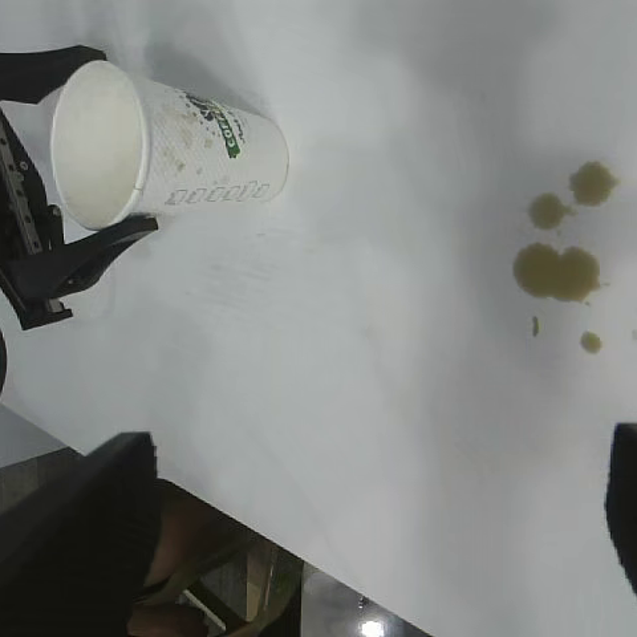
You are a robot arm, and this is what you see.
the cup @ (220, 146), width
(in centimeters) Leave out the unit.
6.0
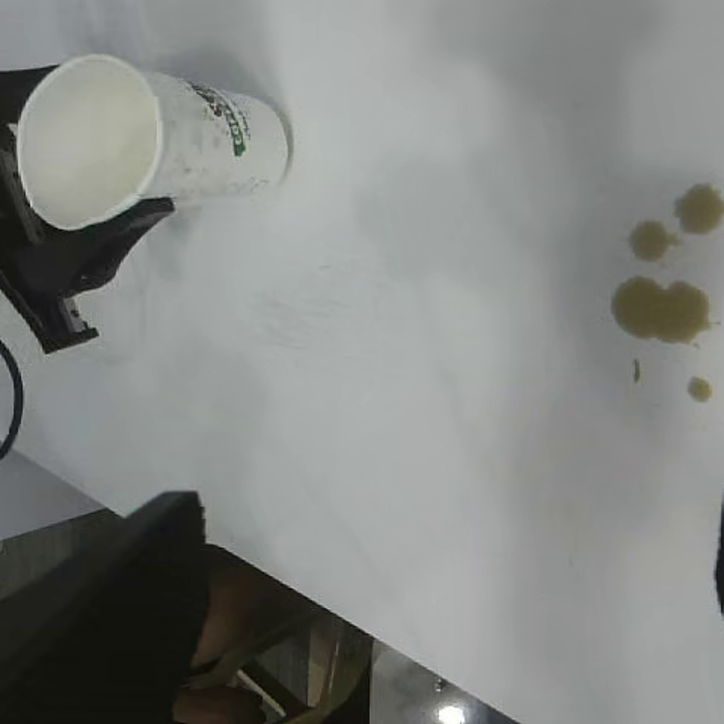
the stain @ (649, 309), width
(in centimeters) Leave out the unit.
2.1
